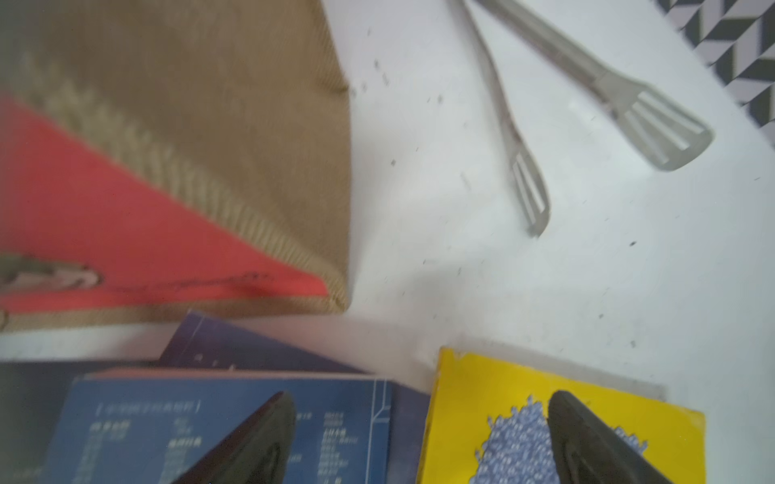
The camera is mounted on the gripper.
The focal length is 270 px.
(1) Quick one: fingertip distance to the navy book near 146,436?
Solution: About 4 in from the navy book near 146,436.
